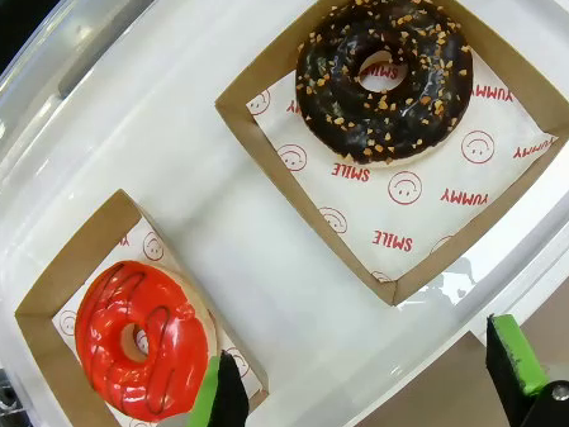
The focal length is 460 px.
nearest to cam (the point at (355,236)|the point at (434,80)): the point at (434,80)
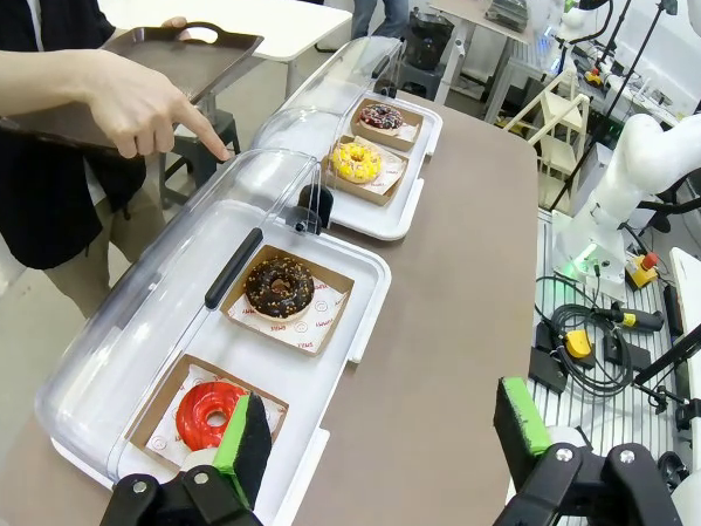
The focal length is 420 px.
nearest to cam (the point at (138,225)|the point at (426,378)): the point at (426,378)
